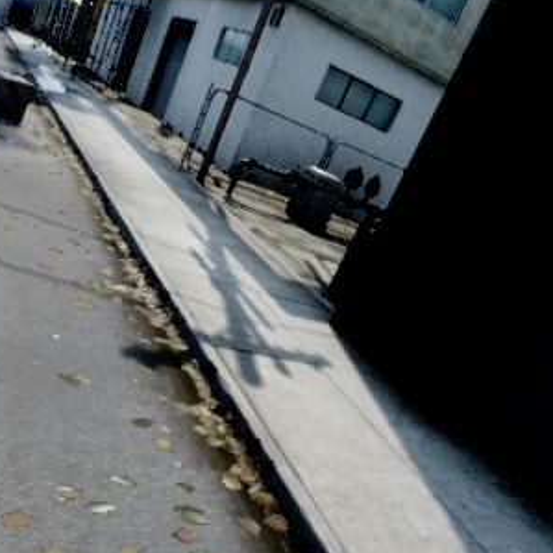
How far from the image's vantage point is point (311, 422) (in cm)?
507

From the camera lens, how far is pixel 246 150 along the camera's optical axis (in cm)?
1707

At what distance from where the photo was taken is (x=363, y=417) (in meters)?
5.65

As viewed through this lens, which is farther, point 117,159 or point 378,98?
point 378,98

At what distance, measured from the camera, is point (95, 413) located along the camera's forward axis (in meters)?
4.18

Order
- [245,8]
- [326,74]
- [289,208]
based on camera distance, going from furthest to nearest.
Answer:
[245,8], [326,74], [289,208]

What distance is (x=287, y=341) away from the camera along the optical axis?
6.69 metres

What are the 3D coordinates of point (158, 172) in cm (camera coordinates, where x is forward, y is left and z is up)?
(1317, 267, 228)

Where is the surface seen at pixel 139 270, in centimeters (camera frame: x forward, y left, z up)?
(724, 171, 6)

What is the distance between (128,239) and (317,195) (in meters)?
7.68

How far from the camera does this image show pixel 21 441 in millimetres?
3571

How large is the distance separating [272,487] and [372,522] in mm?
726

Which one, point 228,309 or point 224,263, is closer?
point 228,309

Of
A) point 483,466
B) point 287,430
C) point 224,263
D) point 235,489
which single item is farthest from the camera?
point 224,263

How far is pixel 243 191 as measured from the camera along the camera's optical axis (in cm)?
1595

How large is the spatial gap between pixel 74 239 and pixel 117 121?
12308 mm

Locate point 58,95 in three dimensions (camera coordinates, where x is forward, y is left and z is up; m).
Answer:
(18.49, 6.89, 5.66)

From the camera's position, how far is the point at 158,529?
3384 mm

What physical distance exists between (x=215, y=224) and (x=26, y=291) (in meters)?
5.47

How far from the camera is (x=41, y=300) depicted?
5.47 m

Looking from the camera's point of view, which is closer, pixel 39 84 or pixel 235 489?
pixel 235 489

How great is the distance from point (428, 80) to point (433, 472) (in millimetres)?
15829

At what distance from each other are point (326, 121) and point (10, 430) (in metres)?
15.5
